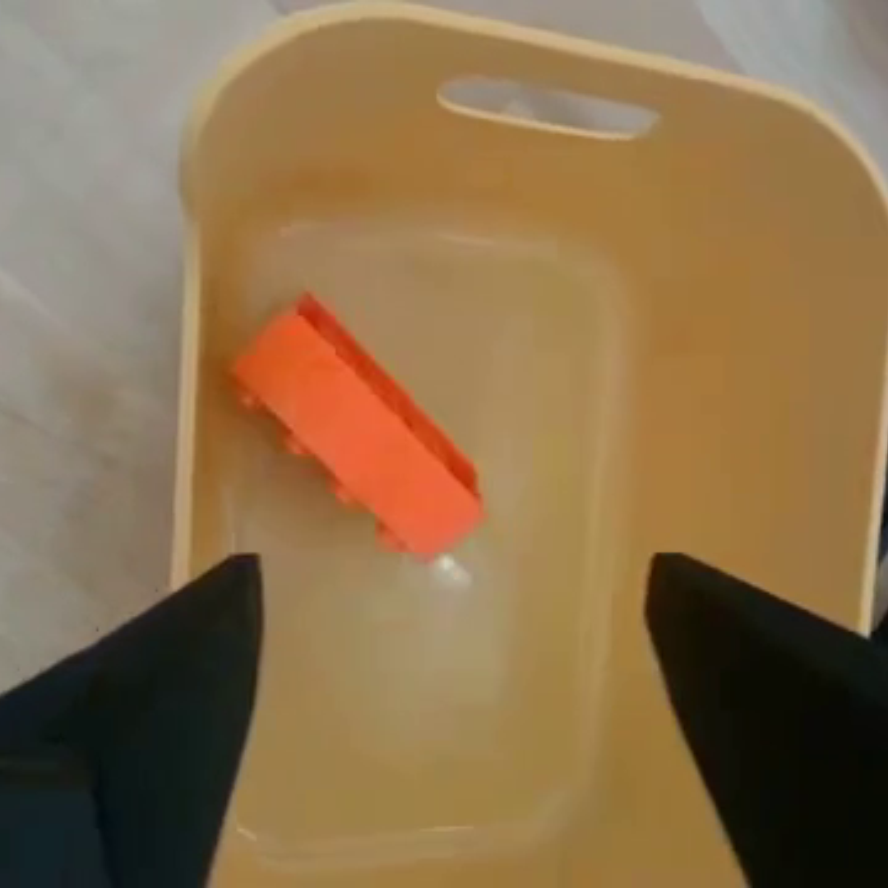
If the orange-yellow bin at (746, 321) were nudged away from the picture's centre line, which way would it travel, left or right? Right
Starting from the middle of the photo, should the arm slide left or right to avoid the orange-yellow bin at (746, 321)? Left
